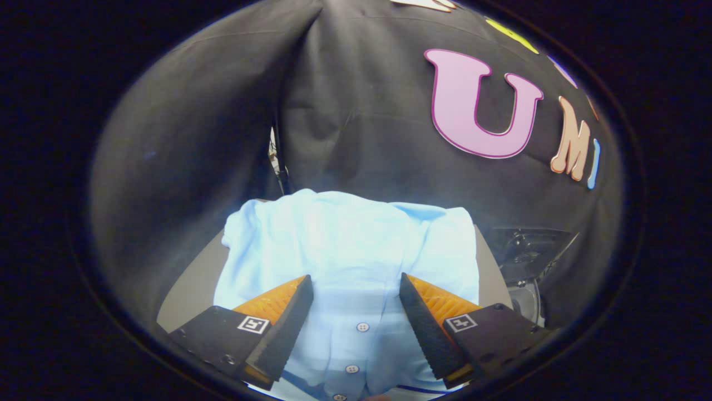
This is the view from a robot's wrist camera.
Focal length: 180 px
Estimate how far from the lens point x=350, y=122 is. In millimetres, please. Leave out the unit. 384
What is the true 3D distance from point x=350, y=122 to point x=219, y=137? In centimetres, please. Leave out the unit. 28.8
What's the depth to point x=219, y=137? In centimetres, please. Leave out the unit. 22.9
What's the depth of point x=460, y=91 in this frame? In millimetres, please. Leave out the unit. 280
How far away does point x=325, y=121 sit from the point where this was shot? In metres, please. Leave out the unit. 0.383
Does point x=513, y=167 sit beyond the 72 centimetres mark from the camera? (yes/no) No
